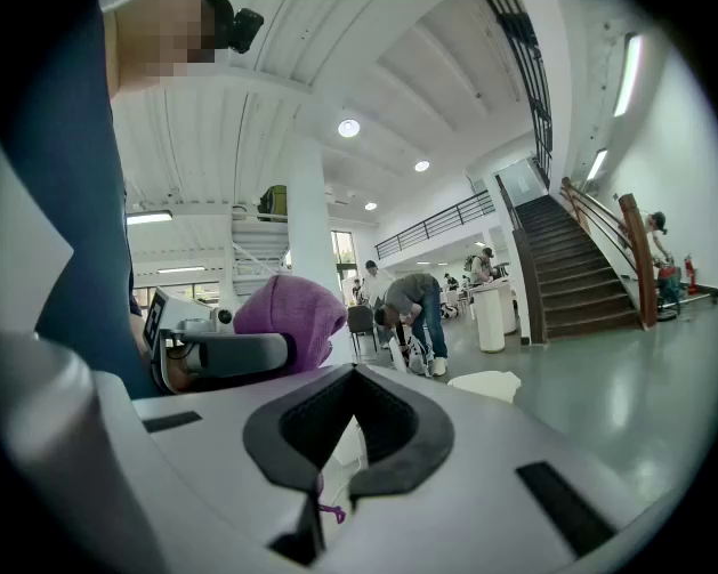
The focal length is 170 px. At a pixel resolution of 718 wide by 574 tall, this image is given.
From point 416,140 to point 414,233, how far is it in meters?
3.56

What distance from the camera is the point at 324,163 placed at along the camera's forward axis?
15.473 feet

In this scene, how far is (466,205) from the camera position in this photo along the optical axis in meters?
5.07

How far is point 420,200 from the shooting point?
6.59 metres

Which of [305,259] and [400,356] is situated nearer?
[305,259]

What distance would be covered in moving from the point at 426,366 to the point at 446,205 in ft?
20.37

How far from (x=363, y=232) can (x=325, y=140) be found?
4829 millimetres

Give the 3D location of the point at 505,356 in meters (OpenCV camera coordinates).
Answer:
(1.515, 0.734, 1.422)

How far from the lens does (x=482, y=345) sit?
5.614 ft

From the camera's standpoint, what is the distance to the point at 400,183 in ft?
20.17

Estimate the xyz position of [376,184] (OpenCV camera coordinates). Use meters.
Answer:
(0.665, -3.967, 6.058)

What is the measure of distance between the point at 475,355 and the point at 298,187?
238.7 cm

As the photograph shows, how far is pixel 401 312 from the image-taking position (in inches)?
65.96

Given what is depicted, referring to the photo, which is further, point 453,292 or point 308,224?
point 453,292

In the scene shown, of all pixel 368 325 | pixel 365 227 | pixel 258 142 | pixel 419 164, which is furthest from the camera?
pixel 365 227

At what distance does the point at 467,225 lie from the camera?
200.09 inches

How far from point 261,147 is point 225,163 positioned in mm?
485

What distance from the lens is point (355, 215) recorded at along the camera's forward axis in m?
7.58

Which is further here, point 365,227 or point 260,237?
point 365,227

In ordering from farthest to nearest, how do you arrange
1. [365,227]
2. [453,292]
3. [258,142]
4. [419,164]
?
[365,227] > [419,164] > [453,292] > [258,142]

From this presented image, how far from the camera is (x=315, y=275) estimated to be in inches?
42.80

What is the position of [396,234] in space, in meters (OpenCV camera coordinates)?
(1.742, -2.425, 7.689)

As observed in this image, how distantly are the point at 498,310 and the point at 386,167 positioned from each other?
577.9 cm
